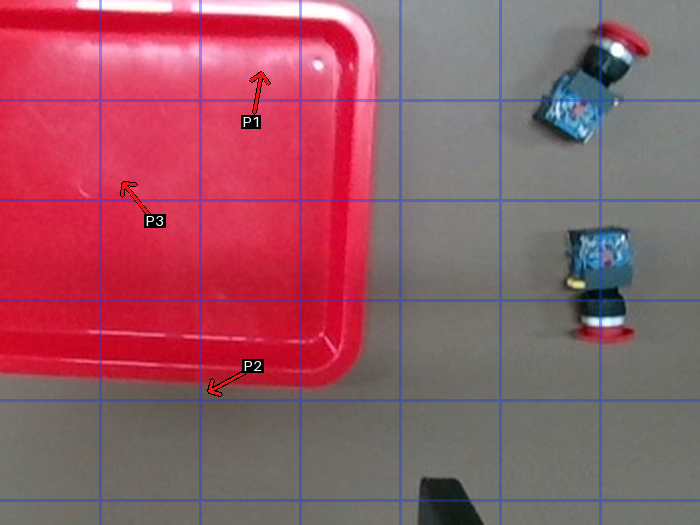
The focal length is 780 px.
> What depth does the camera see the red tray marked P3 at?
about 538 mm
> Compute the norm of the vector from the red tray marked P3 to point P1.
about 126 mm
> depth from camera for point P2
about 588 mm
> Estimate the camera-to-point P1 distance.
about 530 mm
